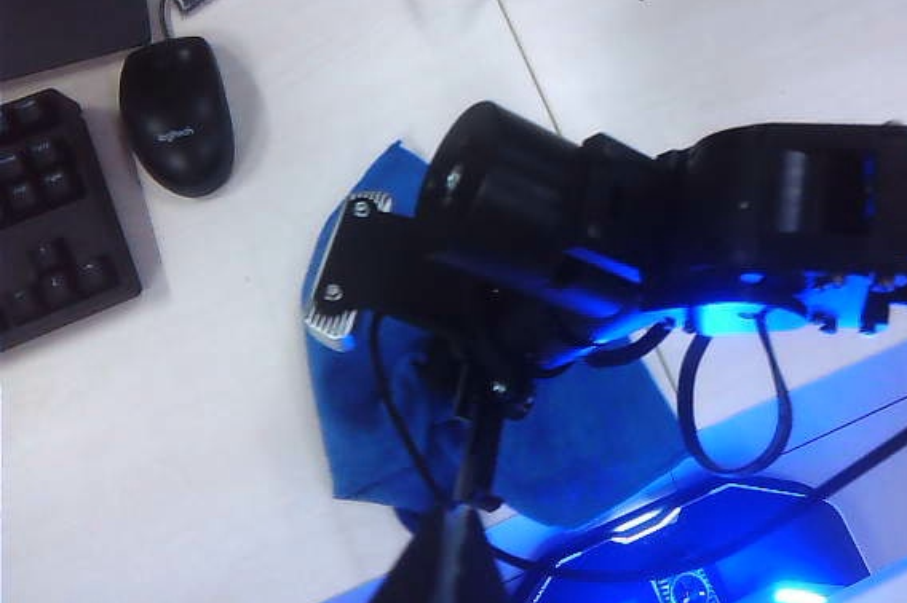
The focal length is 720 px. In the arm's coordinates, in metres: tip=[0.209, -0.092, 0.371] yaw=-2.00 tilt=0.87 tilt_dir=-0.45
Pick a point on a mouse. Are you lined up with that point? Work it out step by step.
Mouse: pixel (176, 112)
Where the gripper would land if lowered vertically: (485, 508)
Offset right in the image ≈ -0.198 m
Offset up in the image ≈ 0.222 m
Image right, in the arm's axes = (cos(yaw), sin(yaw)) = (cos(-2.00), sin(-2.00)) = (-0.416, -0.909)
Image up, in the arm's axes = (-sin(yaw), cos(yaw)) = (0.909, -0.416)
Move = offset right × image right + offset up × image up = -0.198 × (-0.416, -0.909) + 0.222 × (0.909, -0.416) = (0.284, 0.088) m
Target = tip + move = (0.209, -0.092) + (0.284, 0.088) = (0.493, -0.004) m
Length of the move = √(0.284² + 0.088²) = 0.297 m
Lined up (within 0.02 m)? 0.297 ≥ 0.02, so no
